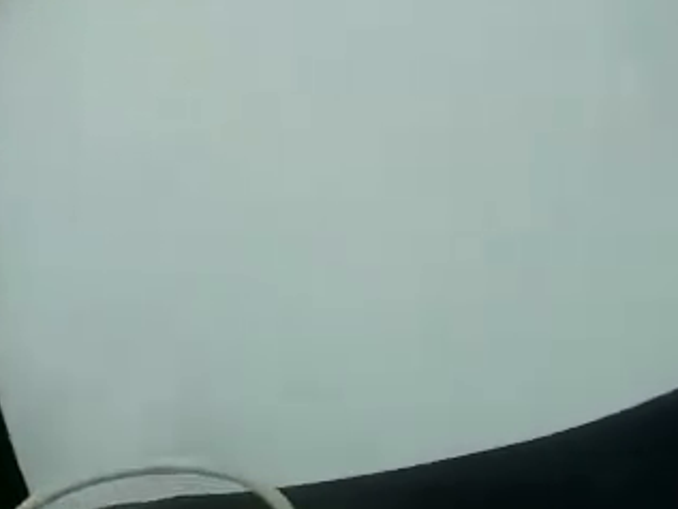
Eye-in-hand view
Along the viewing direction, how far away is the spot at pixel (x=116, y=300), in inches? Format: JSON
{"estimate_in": 20.6}
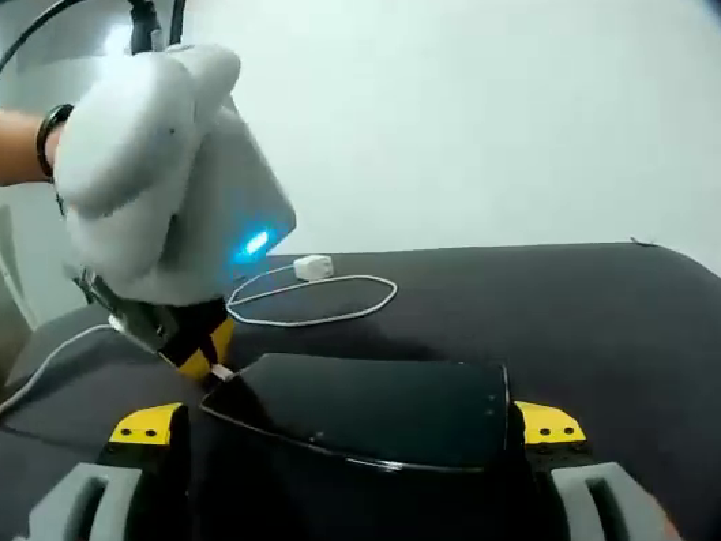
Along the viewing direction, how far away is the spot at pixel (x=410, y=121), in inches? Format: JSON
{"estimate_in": 18.4}
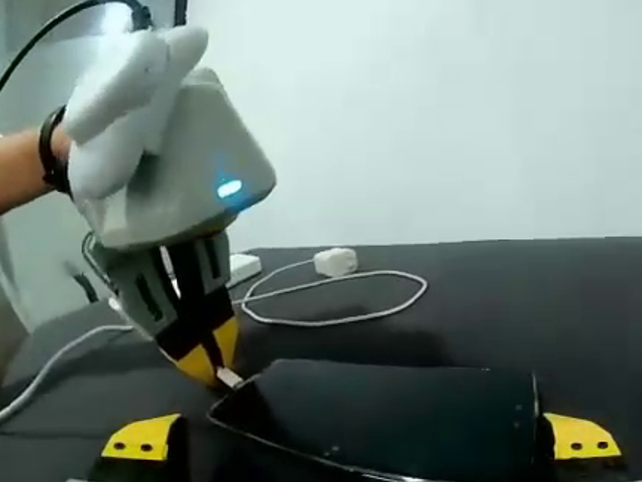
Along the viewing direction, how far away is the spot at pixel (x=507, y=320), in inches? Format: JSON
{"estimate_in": 7.4}
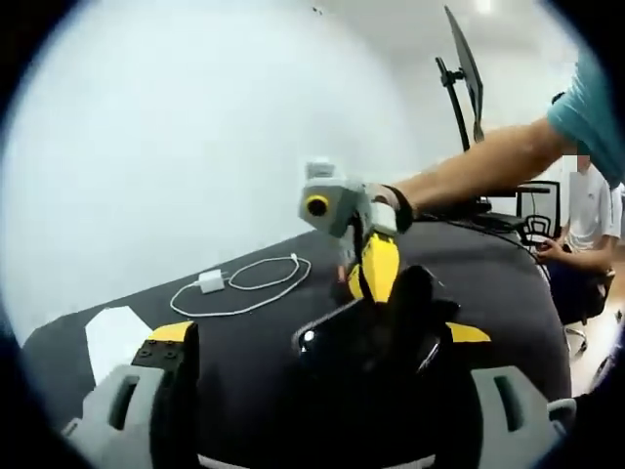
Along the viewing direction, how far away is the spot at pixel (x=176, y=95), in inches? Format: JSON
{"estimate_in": 15.4}
